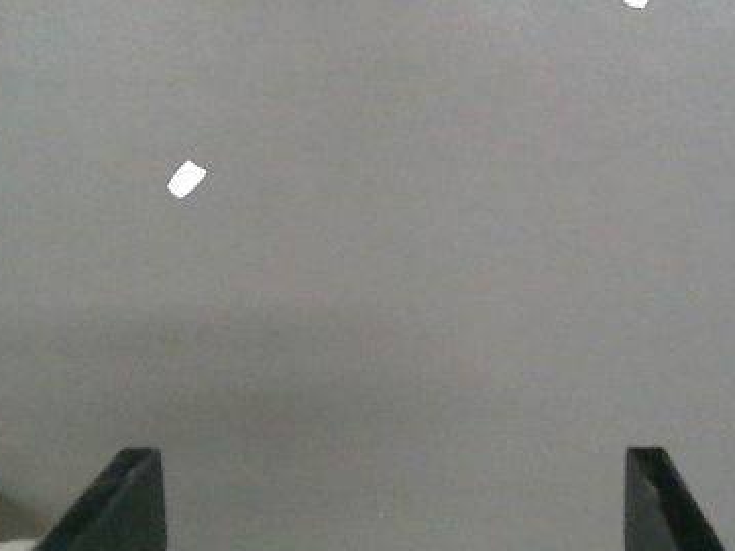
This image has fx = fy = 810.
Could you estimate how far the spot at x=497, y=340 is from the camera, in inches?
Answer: 24.1 inches
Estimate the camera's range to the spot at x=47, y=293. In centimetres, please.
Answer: 62.8 centimetres
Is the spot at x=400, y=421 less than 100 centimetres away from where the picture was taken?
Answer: yes
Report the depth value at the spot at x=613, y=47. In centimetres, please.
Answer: 55.1 centimetres
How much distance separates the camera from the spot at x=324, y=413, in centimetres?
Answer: 63.7 centimetres
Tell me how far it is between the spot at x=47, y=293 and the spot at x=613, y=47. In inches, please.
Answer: 17.8 inches
